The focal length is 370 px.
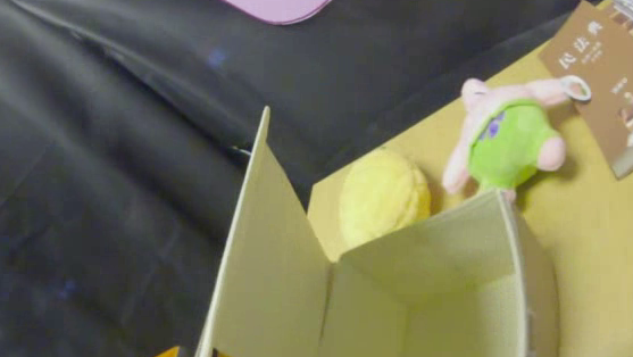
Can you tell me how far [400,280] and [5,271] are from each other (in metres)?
0.70

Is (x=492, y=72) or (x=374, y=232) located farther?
(x=492, y=72)

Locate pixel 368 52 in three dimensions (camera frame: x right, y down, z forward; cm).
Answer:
(13.6, -32.6, 81.6)

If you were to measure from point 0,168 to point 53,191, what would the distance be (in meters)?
0.14

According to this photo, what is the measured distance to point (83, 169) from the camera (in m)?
0.71

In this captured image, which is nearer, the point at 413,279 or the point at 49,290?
the point at 413,279

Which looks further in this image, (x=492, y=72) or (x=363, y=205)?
(x=492, y=72)

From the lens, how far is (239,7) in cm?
77.0

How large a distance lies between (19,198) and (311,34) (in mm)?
770

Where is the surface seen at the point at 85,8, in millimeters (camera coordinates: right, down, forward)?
(-577, -561, 779)

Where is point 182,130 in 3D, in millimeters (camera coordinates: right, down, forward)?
(-336, -147, 903)

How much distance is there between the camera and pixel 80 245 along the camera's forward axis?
64.2cm

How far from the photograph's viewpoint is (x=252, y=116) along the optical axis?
3.282 ft

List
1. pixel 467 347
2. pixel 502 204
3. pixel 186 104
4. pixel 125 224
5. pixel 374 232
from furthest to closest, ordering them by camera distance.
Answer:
pixel 186 104 → pixel 125 224 → pixel 374 232 → pixel 467 347 → pixel 502 204

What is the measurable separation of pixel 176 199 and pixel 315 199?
0.34 meters

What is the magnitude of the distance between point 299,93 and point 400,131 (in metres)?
0.28

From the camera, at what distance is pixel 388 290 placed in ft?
1.38

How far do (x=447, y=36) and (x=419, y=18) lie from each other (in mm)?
75

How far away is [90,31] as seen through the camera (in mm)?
829

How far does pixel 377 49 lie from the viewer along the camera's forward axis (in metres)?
0.80

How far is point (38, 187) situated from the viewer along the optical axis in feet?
2.06

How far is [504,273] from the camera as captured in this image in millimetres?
384

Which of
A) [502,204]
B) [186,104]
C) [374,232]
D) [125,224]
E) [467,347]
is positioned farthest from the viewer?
[186,104]
